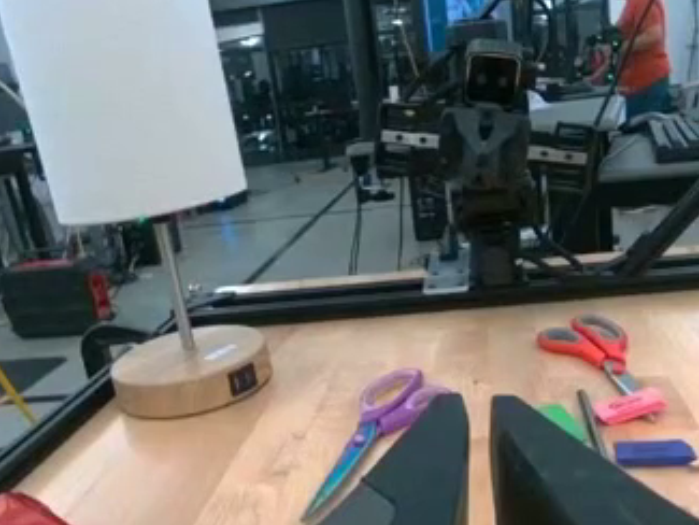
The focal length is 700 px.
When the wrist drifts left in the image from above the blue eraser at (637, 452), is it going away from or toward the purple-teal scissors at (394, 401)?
toward
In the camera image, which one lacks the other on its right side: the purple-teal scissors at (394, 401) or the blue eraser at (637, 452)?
the blue eraser
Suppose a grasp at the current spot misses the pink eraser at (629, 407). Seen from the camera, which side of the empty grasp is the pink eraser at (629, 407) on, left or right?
right
